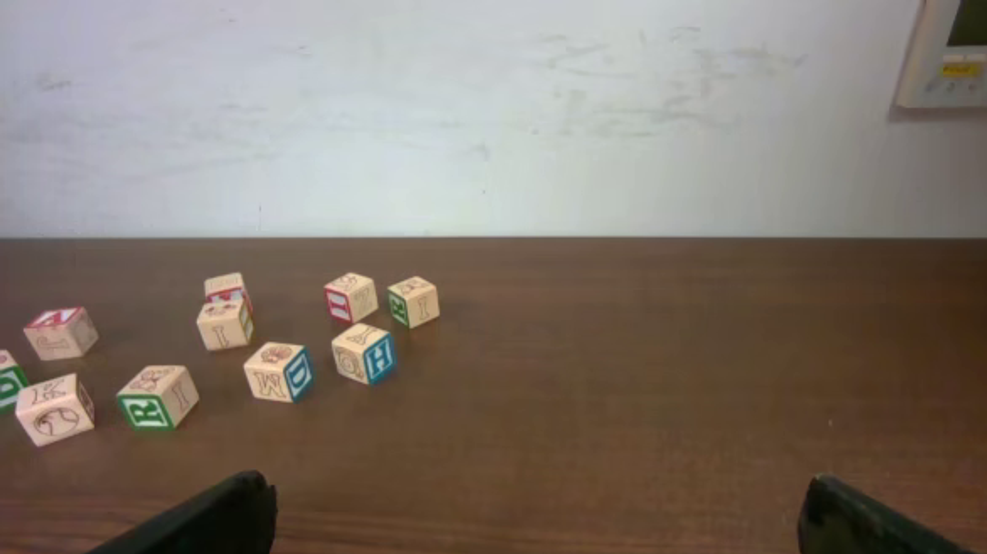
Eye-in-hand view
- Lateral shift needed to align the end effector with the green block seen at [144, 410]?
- 25.6cm to the left
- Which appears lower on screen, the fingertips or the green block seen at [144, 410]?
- the fingertips
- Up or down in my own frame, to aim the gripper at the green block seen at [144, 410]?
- down
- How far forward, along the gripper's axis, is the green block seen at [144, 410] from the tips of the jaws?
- 21.8cm
